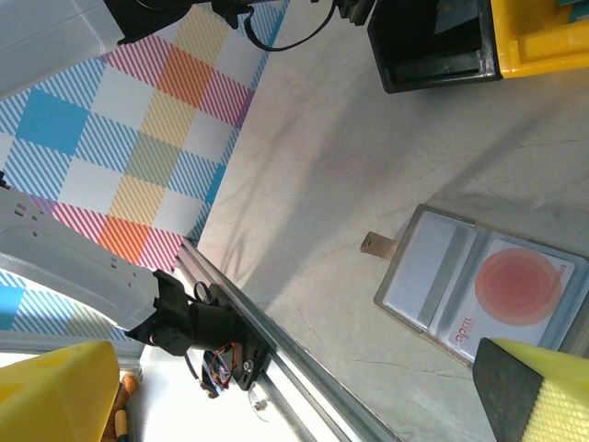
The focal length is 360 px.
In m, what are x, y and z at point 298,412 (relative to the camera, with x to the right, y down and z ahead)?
(0.009, 0.206, 0.389)

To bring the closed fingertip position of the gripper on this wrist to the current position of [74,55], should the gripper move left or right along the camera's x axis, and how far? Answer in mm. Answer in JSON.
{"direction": "left", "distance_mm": 150}

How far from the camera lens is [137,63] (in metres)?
0.659

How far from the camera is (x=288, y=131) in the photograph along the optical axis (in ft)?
1.877

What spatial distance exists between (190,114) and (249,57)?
6.98 inches

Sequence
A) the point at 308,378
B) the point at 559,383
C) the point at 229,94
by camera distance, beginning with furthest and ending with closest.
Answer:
1. the point at 229,94
2. the point at 308,378
3. the point at 559,383

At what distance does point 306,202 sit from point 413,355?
0.243 m

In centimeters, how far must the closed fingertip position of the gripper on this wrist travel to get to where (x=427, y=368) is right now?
24.2

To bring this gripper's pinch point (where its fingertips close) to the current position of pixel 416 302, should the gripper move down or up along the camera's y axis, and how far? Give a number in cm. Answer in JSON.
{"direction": "down", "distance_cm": 3.3}

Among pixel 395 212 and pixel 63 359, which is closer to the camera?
pixel 63 359

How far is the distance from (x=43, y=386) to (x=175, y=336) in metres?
0.406

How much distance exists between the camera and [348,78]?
19.13 inches

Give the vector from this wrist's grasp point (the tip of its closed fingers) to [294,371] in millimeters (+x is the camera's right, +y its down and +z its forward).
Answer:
(3, 135, 319)

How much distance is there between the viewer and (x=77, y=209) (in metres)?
0.673

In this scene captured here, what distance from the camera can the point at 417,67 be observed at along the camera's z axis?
1.104 ft

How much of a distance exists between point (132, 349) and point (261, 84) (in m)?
0.629

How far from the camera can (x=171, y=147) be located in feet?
2.398

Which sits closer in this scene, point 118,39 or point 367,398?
point 118,39

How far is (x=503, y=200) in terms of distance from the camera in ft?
0.924

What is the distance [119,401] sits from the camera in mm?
765

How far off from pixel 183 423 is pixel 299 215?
1.274 feet

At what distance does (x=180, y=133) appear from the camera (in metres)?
0.733

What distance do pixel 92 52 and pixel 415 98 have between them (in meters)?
0.303

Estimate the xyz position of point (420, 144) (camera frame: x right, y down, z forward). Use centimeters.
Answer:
(13.0, -7.8, 36.1)

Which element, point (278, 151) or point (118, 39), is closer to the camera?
point (118, 39)

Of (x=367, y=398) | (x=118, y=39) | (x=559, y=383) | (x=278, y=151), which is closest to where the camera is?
(x=559, y=383)

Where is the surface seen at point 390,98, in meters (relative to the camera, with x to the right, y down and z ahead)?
(0.115, -0.142, 0.413)
